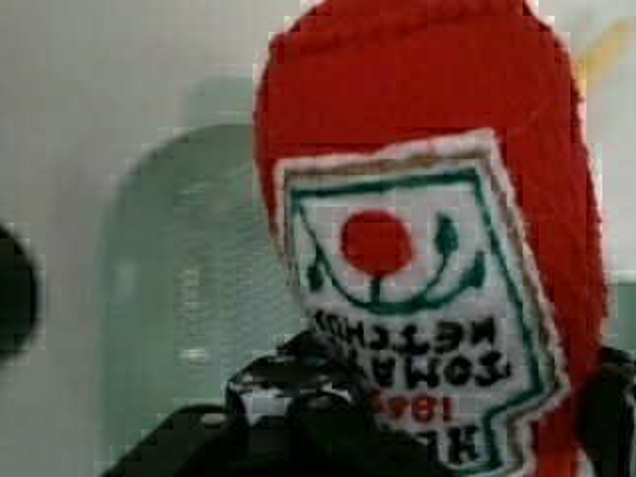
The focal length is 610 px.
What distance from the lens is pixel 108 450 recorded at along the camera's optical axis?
370 mm

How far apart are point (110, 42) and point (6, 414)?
0.23m

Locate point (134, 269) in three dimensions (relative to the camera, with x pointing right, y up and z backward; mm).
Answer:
(-110, -18, -368)

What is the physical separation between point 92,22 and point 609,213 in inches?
13.39

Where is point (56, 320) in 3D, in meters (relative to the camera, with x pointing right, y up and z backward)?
(-0.157, -0.049, -0.370)

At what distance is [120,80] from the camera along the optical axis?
375 millimetres

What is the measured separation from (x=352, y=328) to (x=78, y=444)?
31.5 cm

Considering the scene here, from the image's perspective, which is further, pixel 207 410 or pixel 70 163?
pixel 70 163

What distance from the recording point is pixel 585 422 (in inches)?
5.46

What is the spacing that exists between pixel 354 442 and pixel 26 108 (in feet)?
1.16

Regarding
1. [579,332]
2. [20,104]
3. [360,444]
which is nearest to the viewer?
[360,444]

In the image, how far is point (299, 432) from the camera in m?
0.10

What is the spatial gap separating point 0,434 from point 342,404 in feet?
1.11

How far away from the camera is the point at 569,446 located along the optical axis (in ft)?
0.45

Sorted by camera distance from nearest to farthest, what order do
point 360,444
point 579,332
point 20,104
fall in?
point 360,444, point 579,332, point 20,104

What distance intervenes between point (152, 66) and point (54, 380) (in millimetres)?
199

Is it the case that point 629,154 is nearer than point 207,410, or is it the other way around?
point 207,410

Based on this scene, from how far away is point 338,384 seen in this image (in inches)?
4.64

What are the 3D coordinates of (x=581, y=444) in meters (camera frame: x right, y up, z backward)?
(0.058, -0.045, -0.135)

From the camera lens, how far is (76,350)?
370 millimetres

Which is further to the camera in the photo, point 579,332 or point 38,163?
point 38,163

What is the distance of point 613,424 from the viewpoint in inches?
4.92

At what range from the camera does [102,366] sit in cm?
36.9
